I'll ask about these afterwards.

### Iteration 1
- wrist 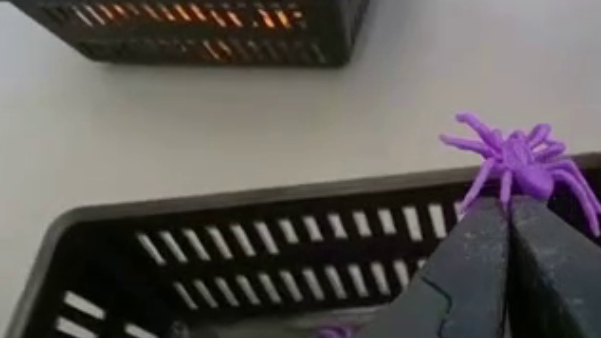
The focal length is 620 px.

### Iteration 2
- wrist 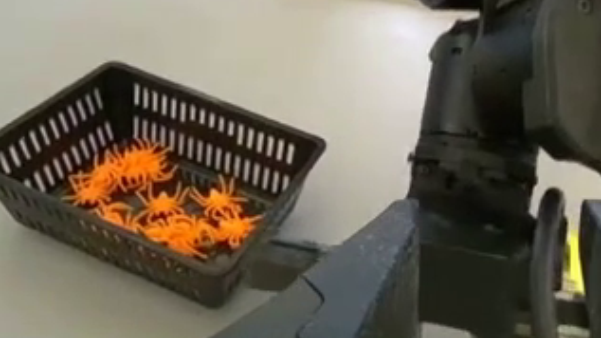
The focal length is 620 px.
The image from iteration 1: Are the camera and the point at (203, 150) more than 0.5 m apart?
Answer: no
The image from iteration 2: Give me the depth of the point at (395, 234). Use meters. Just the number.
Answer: 0.088
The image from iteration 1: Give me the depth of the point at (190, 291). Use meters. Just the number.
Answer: 0.197
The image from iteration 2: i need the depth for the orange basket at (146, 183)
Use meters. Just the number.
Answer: 0.399
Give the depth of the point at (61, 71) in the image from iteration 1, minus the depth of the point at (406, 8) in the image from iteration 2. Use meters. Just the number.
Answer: -0.299
